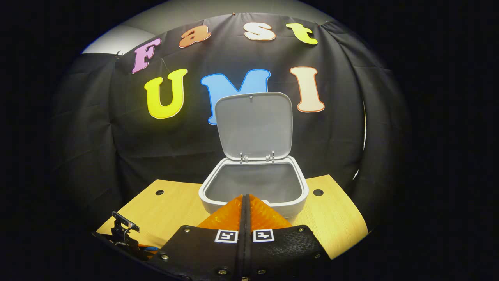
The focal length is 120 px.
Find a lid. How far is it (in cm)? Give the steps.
Pixel: (253, 115)
Edges: (218, 129), (292, 124)
Apparent size = √((292 − 218)² + (129 − 124)²) = 74 px
Physical size ≈ 20.2 cm
Depth = focal length × physical size / apparent size = 120 × 20.2 / 74 = 32.8 cm
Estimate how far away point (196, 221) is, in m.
0.369
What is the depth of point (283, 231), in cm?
6.2
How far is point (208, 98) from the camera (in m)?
0.556
